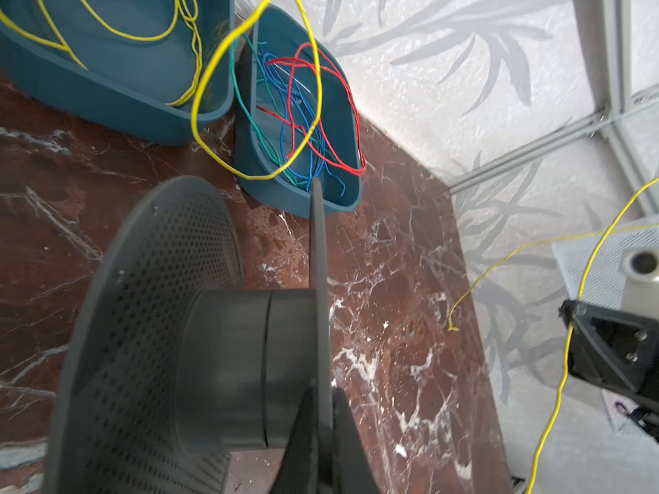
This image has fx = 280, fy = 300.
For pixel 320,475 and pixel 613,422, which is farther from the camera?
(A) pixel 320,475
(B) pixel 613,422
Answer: (B)
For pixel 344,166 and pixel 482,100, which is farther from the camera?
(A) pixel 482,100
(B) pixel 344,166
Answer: (A)
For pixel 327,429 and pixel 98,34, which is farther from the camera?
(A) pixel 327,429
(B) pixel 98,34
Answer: (B)
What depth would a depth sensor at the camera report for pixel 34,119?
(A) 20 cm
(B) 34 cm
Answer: (A)
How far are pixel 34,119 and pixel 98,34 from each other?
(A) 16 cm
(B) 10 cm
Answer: (B)
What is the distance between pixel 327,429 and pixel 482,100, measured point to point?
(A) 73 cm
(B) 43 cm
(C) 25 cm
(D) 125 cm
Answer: (A)
